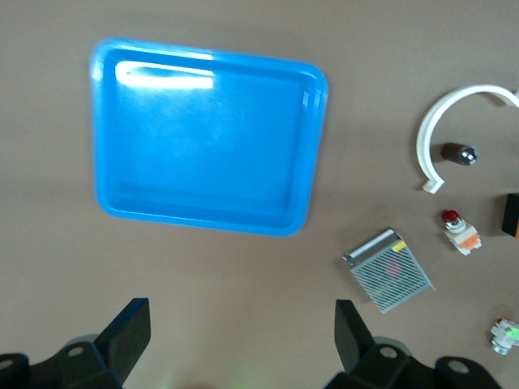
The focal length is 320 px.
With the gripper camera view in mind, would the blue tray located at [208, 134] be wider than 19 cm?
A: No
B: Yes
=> B
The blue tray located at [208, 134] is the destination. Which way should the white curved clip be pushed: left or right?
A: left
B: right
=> A
